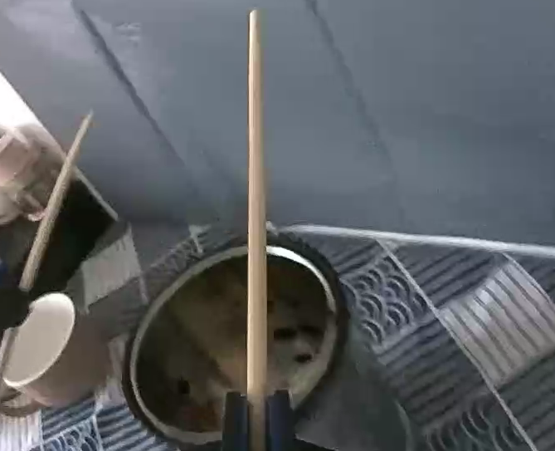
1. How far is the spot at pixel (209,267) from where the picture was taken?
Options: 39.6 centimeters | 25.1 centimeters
25.1 centimeters
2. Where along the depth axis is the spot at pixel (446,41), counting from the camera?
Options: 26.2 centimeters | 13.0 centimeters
26.2 centimeters
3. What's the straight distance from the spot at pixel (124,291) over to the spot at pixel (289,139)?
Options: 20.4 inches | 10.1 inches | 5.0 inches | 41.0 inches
10.1 inches
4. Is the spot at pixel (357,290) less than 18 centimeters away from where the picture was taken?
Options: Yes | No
No
